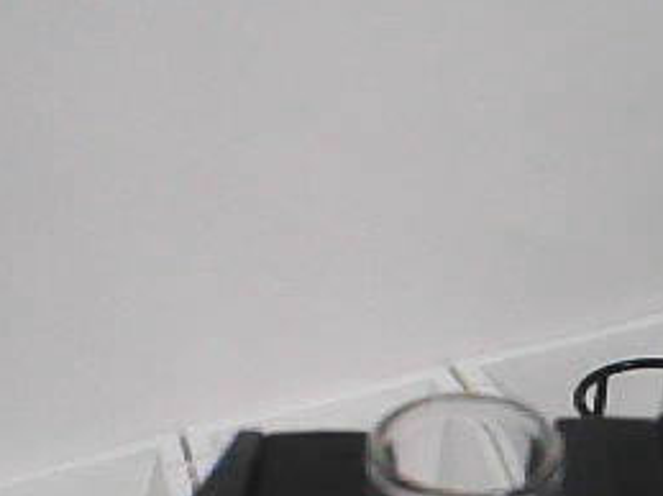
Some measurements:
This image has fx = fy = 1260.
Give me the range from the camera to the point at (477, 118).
approx. 70 cm

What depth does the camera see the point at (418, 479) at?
approx. 11 cm

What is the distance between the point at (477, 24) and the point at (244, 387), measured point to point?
approx. 24 cm

